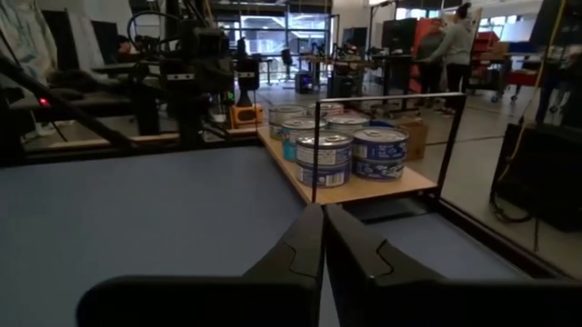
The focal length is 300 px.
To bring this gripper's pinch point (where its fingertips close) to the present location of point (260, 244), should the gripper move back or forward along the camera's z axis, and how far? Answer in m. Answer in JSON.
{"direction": "forward", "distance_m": 0.265}

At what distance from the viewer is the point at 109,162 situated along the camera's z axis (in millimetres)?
640

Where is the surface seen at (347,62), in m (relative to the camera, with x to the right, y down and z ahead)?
(0.877, -1.643, 4.698)

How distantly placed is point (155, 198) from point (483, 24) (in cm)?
593.2

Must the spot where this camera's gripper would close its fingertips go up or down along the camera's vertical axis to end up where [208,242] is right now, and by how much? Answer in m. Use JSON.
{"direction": "down", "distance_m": 0.080}

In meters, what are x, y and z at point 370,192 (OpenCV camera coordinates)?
(0.109, 0.038, 0.414)

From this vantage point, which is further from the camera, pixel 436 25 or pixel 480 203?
pixel 436 25

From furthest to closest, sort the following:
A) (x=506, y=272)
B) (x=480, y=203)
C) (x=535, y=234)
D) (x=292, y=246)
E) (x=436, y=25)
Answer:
1. (x=436, y=25)
2. (x=480, y=203)
3. (x=535, y=234)
4. (x=506, y=272)
5. (x=292, y=246)

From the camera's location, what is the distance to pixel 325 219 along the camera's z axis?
0.09m

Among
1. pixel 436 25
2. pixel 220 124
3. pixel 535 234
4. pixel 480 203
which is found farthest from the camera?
pixel 436 25

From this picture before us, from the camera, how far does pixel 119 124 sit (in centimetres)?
110.3

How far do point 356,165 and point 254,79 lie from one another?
0.969 ft

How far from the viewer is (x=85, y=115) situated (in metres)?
0.63

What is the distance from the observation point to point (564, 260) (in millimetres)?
1539

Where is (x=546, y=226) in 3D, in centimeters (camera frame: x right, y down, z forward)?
(157.9, 38.1, 181.6)

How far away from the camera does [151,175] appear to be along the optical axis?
1.863 feet

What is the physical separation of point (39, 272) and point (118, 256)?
0.257 ft

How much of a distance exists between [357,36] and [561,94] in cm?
314.4

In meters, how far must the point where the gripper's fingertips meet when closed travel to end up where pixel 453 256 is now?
0.32

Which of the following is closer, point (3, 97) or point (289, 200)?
point (289, 200)

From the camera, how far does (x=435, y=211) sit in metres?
0.45

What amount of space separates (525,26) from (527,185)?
370.5cm

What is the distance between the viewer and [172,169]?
0.60 metres

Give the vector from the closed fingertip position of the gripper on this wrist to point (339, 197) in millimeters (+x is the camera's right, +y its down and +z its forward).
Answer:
(53, 25, 290)

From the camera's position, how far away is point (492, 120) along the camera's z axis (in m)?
4.37

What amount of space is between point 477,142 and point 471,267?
3.71m

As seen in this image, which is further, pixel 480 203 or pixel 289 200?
pixel 480 203
